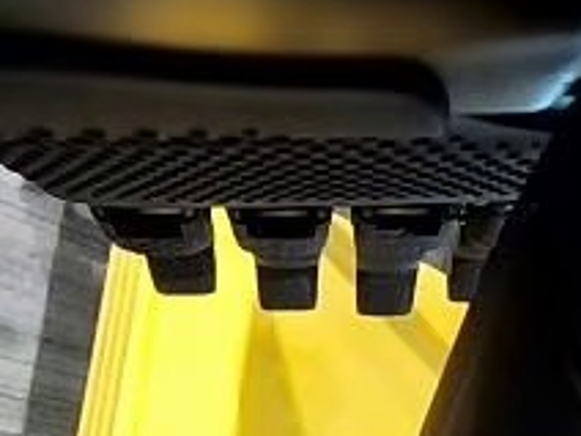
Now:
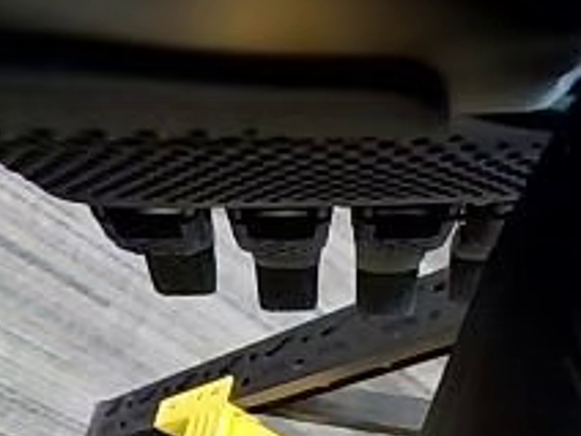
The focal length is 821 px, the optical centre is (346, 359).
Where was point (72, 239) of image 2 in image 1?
out of view
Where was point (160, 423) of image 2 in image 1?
hidden
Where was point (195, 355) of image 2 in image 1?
hidden
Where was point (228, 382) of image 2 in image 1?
hidden
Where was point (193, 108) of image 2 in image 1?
on the gripper
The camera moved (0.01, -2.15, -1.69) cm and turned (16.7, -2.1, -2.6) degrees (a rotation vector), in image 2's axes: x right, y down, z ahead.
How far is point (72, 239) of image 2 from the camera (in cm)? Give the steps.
Same point in image 1: out of view, so can't triangulate
Estimated depth ≈ 72.5 cm
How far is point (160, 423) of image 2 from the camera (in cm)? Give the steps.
Same point in image 1: hidden, so can't triangulate
Estimated depth ≈ 61.9 cm
